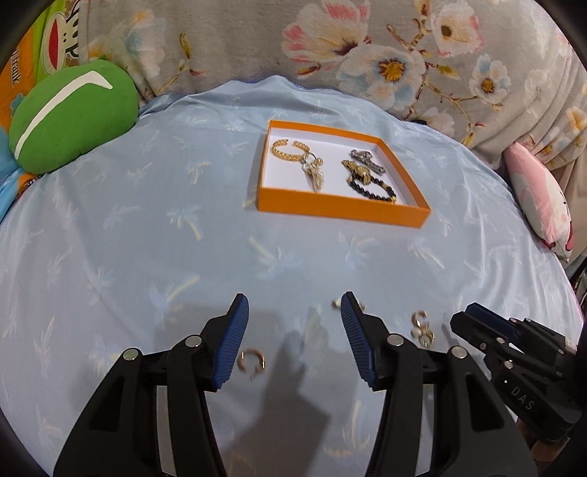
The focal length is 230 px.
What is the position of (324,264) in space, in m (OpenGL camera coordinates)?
(0.028, -0.024, -0.201)

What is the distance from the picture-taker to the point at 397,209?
23.6cm

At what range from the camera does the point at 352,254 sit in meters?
0.21

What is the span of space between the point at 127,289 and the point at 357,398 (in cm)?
19.8

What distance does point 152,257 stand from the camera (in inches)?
6.85

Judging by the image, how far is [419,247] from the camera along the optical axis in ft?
0.78

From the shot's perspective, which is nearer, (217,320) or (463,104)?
(217,320)

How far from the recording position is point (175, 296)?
15.6cm

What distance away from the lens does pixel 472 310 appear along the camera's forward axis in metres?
0.14

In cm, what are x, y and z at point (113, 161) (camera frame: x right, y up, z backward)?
(-28.9, 12.2, -26.2)

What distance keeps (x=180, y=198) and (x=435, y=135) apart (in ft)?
2.10

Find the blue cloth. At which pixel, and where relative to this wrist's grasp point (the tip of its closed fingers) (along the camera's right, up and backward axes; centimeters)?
(147, 228), offset (-14.8, 4.5, -6.4)

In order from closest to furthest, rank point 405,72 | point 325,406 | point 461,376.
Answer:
point 461,376, point 325,406, point 405,72

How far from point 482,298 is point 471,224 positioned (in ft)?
0.49

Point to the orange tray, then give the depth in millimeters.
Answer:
[341, 211], 237 millimeters

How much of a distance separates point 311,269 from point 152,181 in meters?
0.23

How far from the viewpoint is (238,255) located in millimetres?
193

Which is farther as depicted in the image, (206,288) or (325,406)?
(206,288)

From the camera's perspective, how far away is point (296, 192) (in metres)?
0.22
